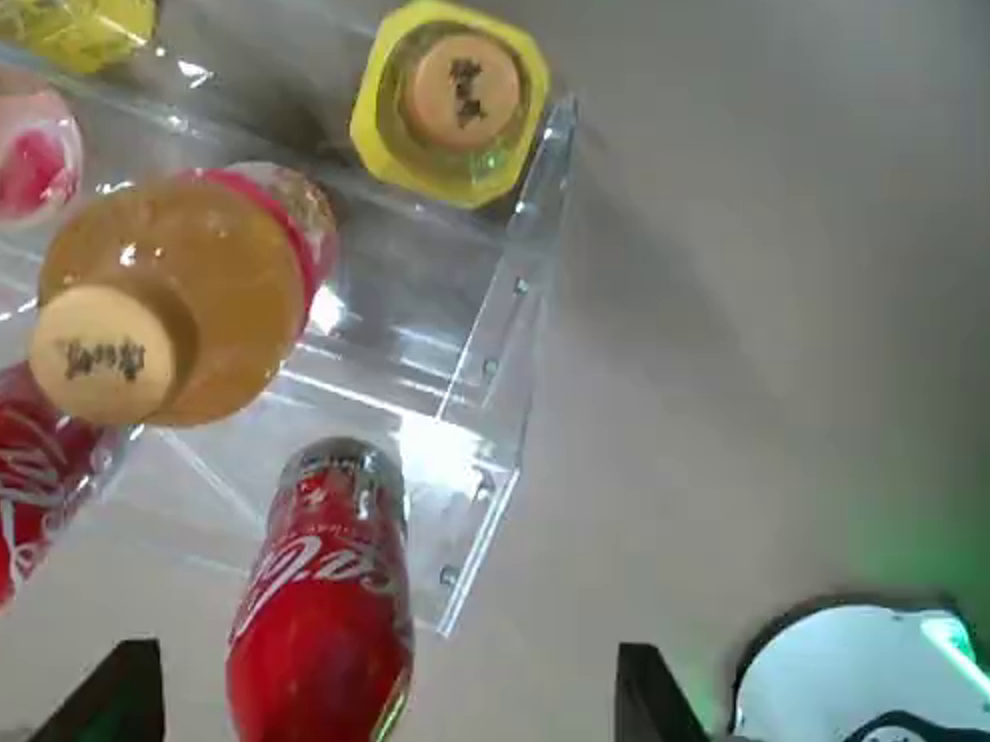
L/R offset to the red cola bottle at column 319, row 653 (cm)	2.1 to the left
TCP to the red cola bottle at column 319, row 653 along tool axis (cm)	3.2
